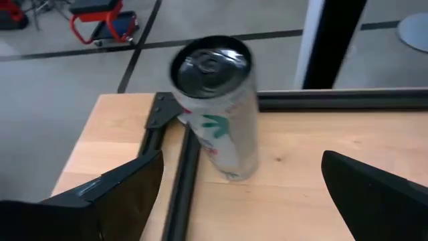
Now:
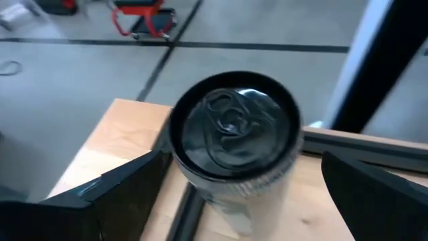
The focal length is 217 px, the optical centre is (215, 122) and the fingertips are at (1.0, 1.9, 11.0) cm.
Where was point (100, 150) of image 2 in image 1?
[95, 140]
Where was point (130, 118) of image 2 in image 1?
[117, 109]
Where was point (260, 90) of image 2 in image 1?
[228, 47]
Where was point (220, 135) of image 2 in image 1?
[204, 75]
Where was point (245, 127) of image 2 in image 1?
[220, 68]
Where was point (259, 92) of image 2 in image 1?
[227, 48]
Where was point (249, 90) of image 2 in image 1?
[221, 48]
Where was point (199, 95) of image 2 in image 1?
[185, 55]
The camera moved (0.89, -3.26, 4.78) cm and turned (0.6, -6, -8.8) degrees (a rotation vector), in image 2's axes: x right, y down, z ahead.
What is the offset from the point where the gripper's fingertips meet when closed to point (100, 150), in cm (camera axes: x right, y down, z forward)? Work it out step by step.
Same point in image 1: (95, 140)
Lens distortion: small
With the camera's turn undone = (95, 140) rotated by (-0.6, 6, 8.8) degrees = (122, 125)
Parallax in y = 125 − 150 = -25 px
Pixels from centre = 125 − 122 = 3 px
Depth = (focal length × move down − pixels from centre × move ahead) / parallax = (217 × (-3.26) − 3 × 4.78) / (-25) = (-707.42 − 14.34) / (-25) = -721.76 / (-25) = 28.9 cm
Right of the camera ≈ -15.5 cm
Down from the camera ≈ 3.8 cm
Offset = (right, down, depth) − fingertips = (-15.5, 3.8, 28.9) − (1.0, 1.9, 11.0) = (-16.5, 1.9, 17.9) cm
Between the fingers? no
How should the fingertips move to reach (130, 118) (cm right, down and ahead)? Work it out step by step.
Same point in image 1: (117, 109)
Lens distortion: small
With the camera's turn undone = (117, 109) rotated by (-0.6, 6, 8.8) degrees = (146, 99)
Parallax in y = 99 − 118 = -19 px
Pixels from centre = 99 − 122 = -23 px
Depth = (focal length × move down − pixels from centre × move ahead) / parallax = (217 × (-3.26) − (-23) × 4.78) / (-19) = (-707.42 − (-109.94)) / (-19) = -597.48 / (-19) = 31.4 cm
Right of the camera ≈ -12.5 cm
Down from the camera ≈ -0.6 cm
Offset = (right, down, depth) − fingertips = (-12.5, -0.6, 31.4) − (1.0, 1.9, 11.0) = (-13.5, -2.5, 20.4) cm
Between the fingers? no
